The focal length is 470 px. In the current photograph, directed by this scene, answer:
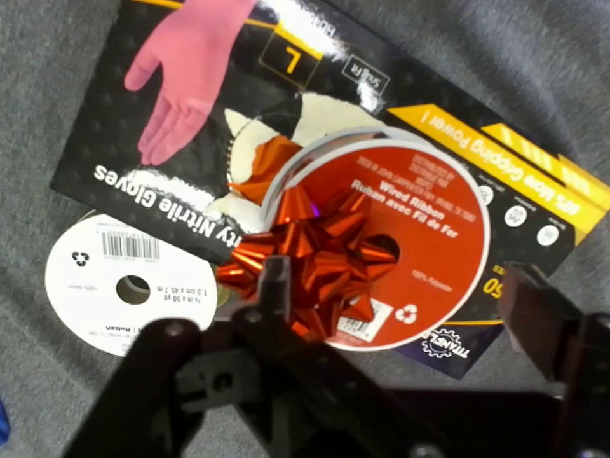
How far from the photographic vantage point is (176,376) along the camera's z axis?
0.097 m

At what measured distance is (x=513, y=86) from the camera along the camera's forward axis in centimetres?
25.2

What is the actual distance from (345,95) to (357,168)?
0.130 feet

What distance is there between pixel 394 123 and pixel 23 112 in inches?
7.93

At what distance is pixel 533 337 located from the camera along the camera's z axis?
0.142 meters

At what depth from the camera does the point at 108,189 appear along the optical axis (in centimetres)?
21.8

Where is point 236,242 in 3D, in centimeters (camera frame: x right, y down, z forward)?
(-3.3, 0.6, 22.7)

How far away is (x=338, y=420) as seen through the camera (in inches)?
3.10

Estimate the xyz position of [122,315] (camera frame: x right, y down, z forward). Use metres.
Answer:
(-0.111, 0.053, 0.285)

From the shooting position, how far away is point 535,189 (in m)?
0.219

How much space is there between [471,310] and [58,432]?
11.95 inches

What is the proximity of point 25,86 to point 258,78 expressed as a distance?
0.141 meters

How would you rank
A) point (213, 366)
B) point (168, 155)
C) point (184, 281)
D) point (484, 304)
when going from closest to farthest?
point (213, 366)
point (168, 155)
point (484, 304)
point (184, 281)

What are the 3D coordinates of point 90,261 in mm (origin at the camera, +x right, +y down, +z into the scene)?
(-123, 19, 271)

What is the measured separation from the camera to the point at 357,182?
7.29 inches

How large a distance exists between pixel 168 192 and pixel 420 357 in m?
0.160

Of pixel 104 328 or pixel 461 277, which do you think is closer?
pixel 461 277

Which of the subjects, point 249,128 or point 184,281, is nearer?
point 249,128

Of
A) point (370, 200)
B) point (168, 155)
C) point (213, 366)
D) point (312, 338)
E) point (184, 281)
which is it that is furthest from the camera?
point (184, 281)

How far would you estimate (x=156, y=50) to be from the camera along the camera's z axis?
19.7 cm

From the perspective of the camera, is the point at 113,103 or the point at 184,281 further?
the point at 184,281

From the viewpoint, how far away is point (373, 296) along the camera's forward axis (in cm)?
20.6

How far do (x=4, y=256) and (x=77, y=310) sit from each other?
0.057 meters
